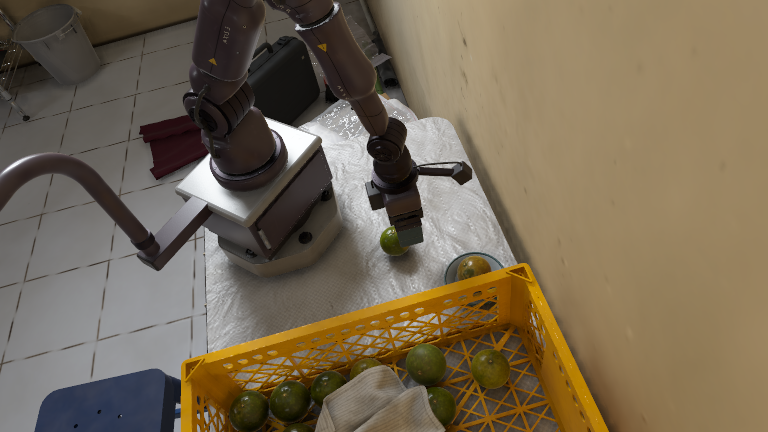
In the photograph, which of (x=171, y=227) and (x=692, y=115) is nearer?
(x=692, y=115)

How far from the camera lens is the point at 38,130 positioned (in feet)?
7.746

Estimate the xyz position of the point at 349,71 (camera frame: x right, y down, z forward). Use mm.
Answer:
(-41, -171, 650)

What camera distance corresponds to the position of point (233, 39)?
658 mm

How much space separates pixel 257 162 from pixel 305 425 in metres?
0.404

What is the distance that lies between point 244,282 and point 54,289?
1.168 meters

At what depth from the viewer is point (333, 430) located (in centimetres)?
75.5

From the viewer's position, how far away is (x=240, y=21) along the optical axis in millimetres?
636

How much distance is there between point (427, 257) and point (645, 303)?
469 mm

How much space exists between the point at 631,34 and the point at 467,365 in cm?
55.9

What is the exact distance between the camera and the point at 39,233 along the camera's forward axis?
1.981 meters

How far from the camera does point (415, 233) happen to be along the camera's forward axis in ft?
2.805

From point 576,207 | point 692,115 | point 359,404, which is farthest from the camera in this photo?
point 359,404

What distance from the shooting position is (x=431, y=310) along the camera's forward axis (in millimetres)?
778

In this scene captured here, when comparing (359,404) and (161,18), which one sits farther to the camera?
(161,18)

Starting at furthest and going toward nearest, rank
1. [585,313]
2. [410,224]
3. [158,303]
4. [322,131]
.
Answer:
[158,303]
[322,131]
[410,224]
[585,313]

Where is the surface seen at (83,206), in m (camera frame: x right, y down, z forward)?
(-1.112, -0.035, 2.030)

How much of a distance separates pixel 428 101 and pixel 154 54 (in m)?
1.645

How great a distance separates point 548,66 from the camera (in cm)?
61.3

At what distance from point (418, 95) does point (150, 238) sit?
3.538 feet

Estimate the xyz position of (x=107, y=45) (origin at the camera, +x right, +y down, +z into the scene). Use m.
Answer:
(-1.358, -0.837, 2.694)

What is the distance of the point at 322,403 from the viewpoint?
79.7 centimetres

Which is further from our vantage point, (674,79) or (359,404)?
(359,404)
